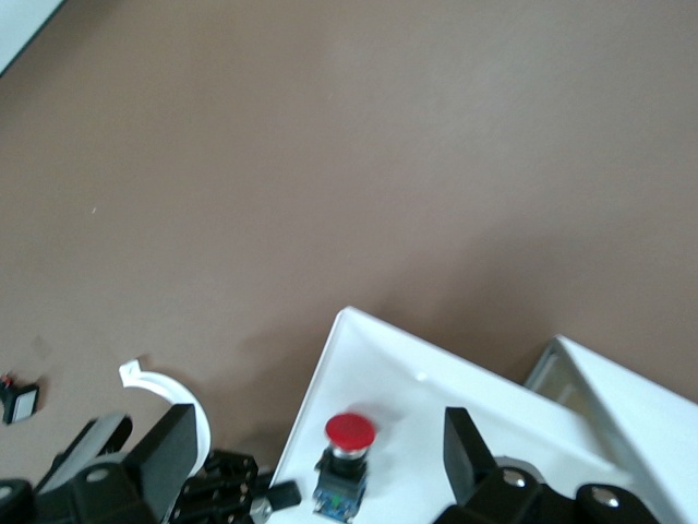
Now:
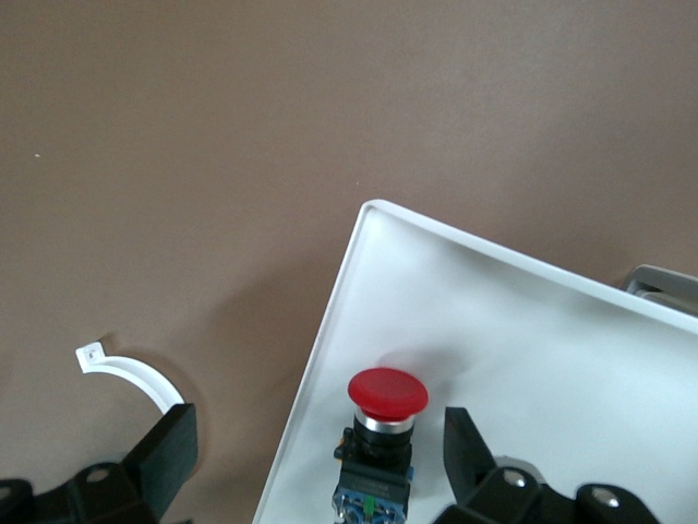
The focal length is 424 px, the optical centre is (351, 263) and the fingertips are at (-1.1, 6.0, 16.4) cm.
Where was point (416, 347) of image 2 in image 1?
[370, 401]
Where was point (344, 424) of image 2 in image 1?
[323, 447]
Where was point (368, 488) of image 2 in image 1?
[334, 490]
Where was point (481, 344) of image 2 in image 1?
[413, 402]
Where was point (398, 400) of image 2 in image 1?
[356, 436]
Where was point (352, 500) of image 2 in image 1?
[324, 497]
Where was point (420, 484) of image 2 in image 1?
[370, 488]
